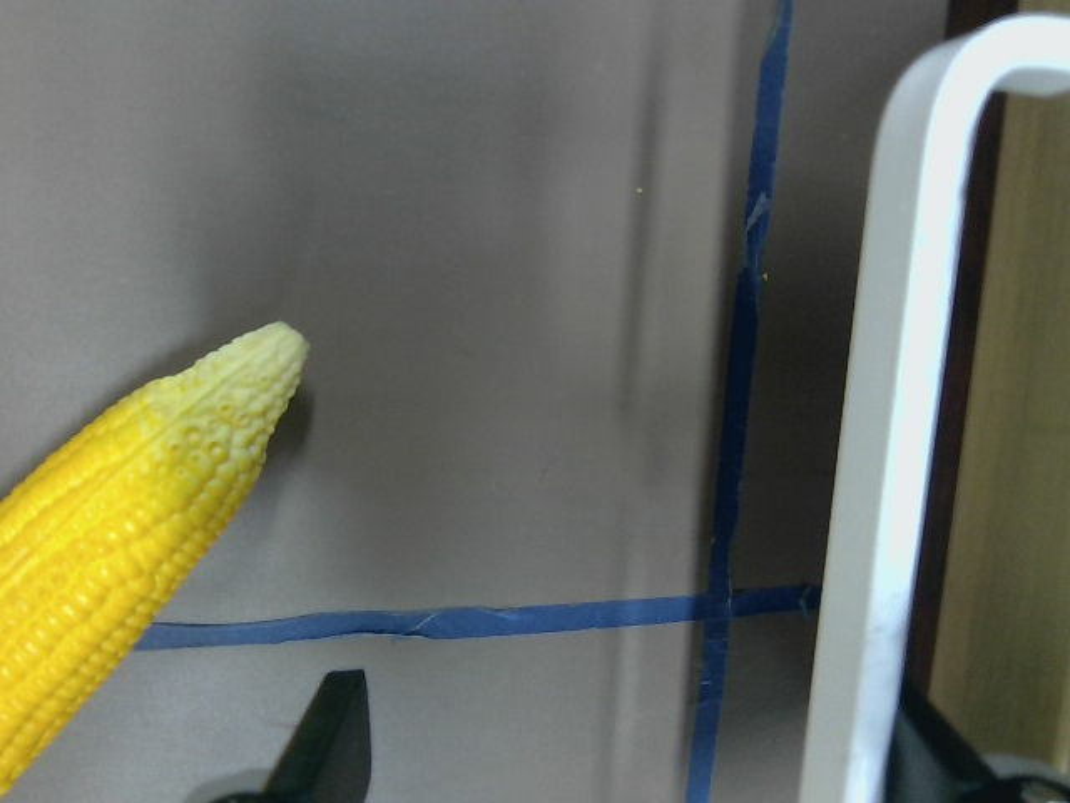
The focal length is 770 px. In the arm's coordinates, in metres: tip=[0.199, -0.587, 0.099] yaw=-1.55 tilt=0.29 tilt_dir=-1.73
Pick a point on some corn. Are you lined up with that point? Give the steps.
Corn: at (109, 526)
Where the gripper would land: (486, 528)
Error right in the picture ≈ -0.102 m
Error up in the picture ≈ 0.025 m
Picture right, in the arm's axes = (cos(yaw), sin(yaw)) = (cos(-1.55), sin(-1.55)) = (0.021, -1.000)
Picture up, in the arm's axes = (-sin(yaw), cos(yaw)) = (1.000, 0.021)
Move = error right × picture right + error up × picture up = -0.102 × (0.021, -1.000) + 0.025 × (1.000, 0.021) = (0.023, 0.103) m
Goal = tip + move = (0.199, -0.587) + (0.023, 0.103) = (0.222, -0.484) m
Length of the move = √(0.023² + 0.103²) = 0.106 m
Lined up (within 0.02 m)? 0.106 ≥ 0.02, so no
